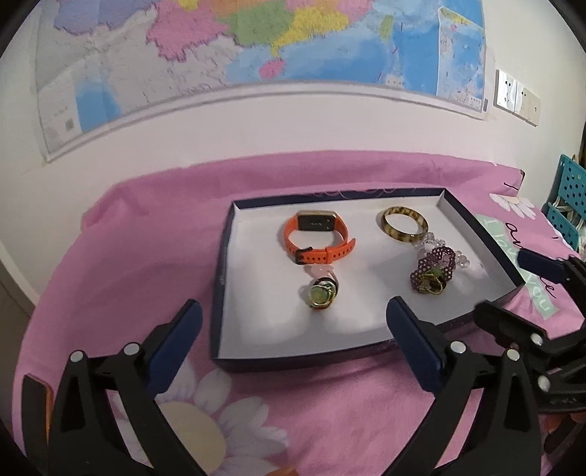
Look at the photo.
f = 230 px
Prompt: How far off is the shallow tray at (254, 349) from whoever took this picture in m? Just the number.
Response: 0.158

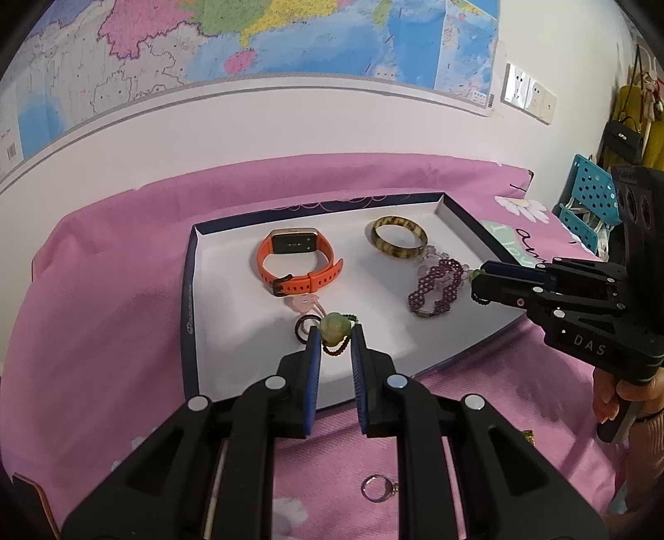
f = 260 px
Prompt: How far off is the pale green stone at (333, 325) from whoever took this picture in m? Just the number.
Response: 0.129

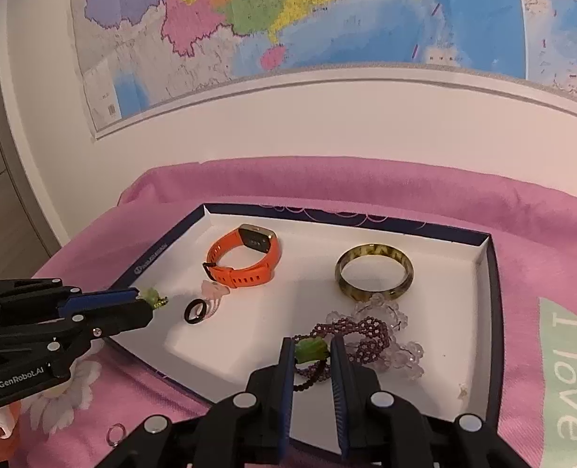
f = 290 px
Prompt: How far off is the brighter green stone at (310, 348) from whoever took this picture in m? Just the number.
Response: 0.118

